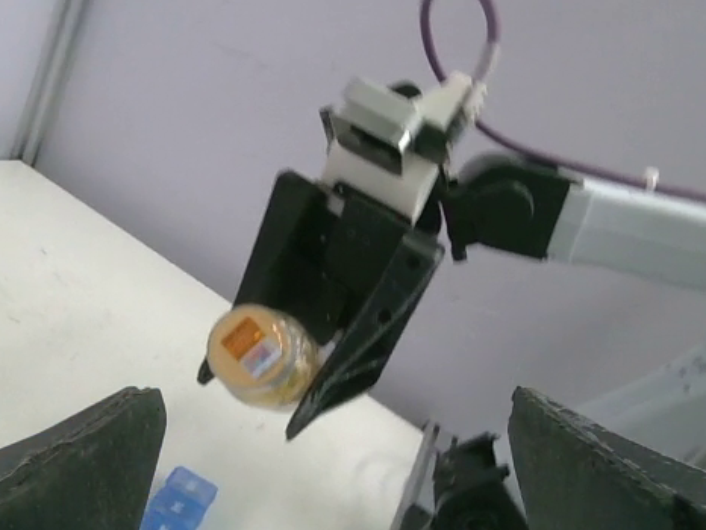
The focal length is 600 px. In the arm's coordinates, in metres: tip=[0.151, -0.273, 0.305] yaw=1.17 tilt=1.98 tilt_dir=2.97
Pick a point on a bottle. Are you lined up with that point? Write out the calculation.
Bottle: pixel (262, 355)
Where the gripper would land if lowered vertically: below the picture
Error right in the picture: about -0.011 m
Error up in the picture: about 0.110 m
Picture right, in the arm's axes = (cos(yaw), sin(yaw)) = (cos(1.17), sin(1.17)) = (0.390, 0.921)
Picture up, in the arm's axes = (-sin(yaw), cos(yaw)) = (-0.921, 0.390)
Move = error right * picture right + error up * picture up = -0.011 * (0.390, 0.921) + 0.110 * (-0.921, 0.390) = (-0.106, 0.033) m
Goal = tip + move = (0.151, -0.273) + (-0.106, 0.033) = (0.045, -0.240) m
Distance to move = sqrt((-0.106)^2 + 0.033^2) = 0.111 m
Lined up (within 0.02 m)? 0.111 >= 0.02, so no
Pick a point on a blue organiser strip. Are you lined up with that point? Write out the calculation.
Blue organiser strip: pixel (174, 512)
Where the gripper would land if lowered vertically: below the picture
Error right in the picture: about -0.006 m
Error up in the picture: about 0.219 m
Picture right, in the arm's axes = (cos(yaw), sin(yaw)) = (cos(1.17), sin(1.17)) = (0.390, 0.921)
Picture up, in the arm's axes = (-sin(yaw), cos(yaw)) = (-0.921, 0.390)
Move = error right * picture right + error up * picture up = -0.006 * (0.390, 0.921) + 0.219 * (-0.921, 0.390) = (-0.204, 0.080) m
Goal = tip + move = (0.151, -0.273) + (-0.204, 0.080) = (-0.053, -0.193) m
Distance to move = sqrt((-0.204)^2 + 0.080^2) = 0.219 m
Lined up (within 0.02 m)? 0.219 >= 0.02, so no
